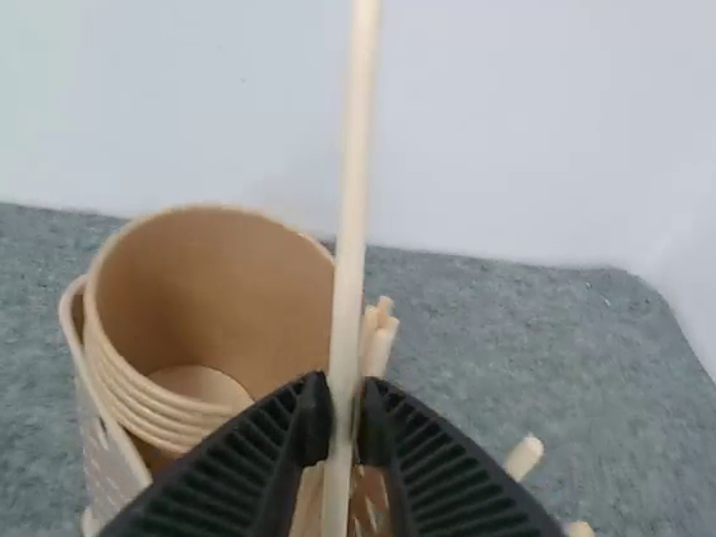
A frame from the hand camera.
**From the camera's point of view, which is nearer: the spot at pixel (x=426, y=24) or the spot at pixel (x=114, y=301)?**
the spot at pixel (x=114, y=301)

**Which object lies further away from the lens, the spot at pixel (x=40, y=193) or the spot at pixel (x=230, y=211)?**
the spot at pixel (x=40, y=193)

